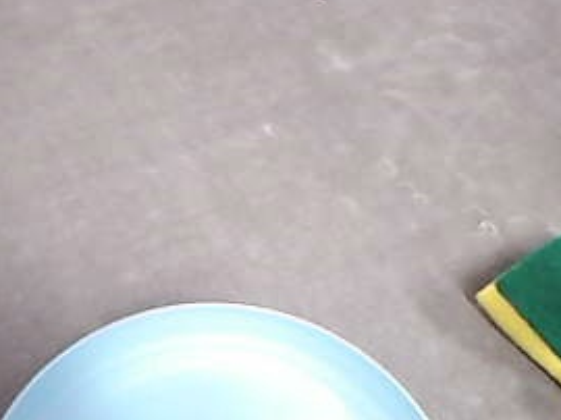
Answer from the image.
What is the distance between the camera and the surface at (x=107, y=360)?
416 mm.
What's the camera's distance to the plate located at (x=212, y=383)?
431 mm.
Estimate the distance from the camera to the surface at (x=217, y=102).
557 mm.
How big is the depth gap between the surface at (x=90, y=88) and the surface at (x=104, y=267)?
77 mm.
